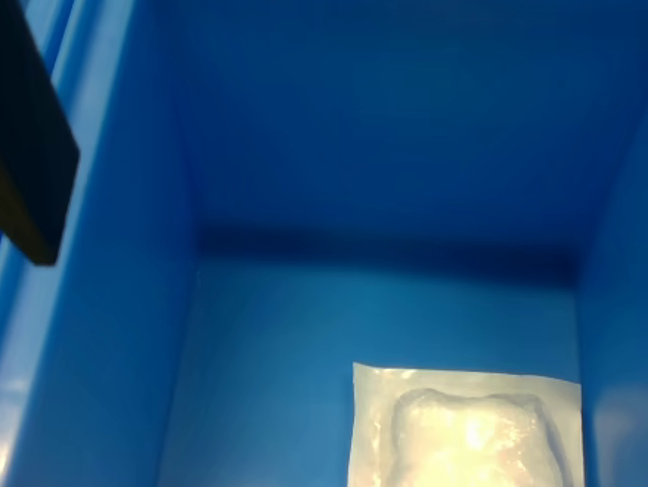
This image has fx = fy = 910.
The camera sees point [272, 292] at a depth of 30.2 cm.
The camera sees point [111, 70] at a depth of 19.7 cm.
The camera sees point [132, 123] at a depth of 21.1 cm.
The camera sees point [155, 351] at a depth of 25.5 cm.
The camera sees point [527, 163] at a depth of 26.3 cm.
